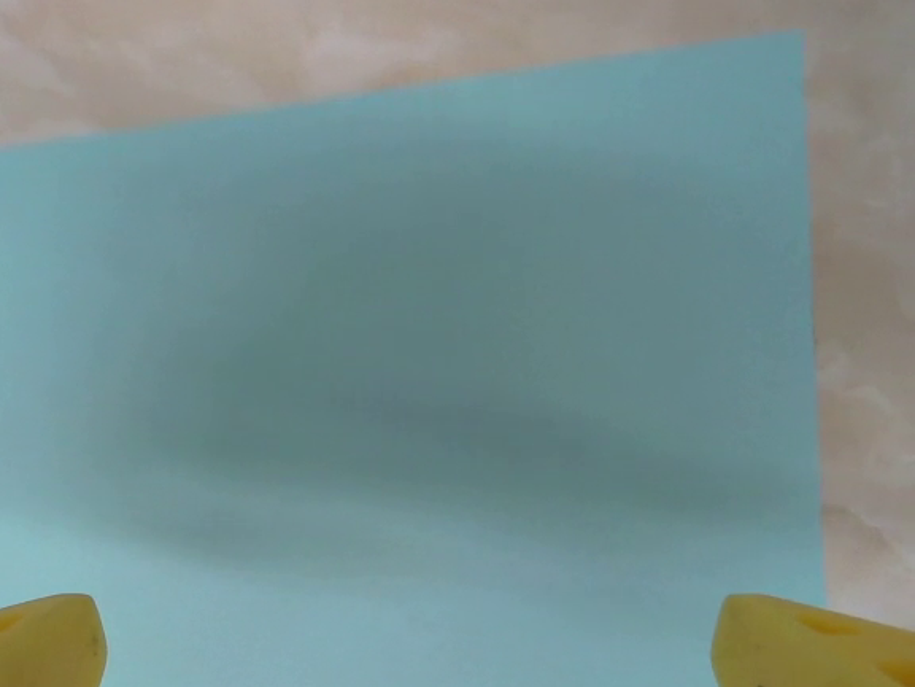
Tell the distance of the fingers tips to the paper at pixel (375, 398). A rough figure will do.

5 centimeters.

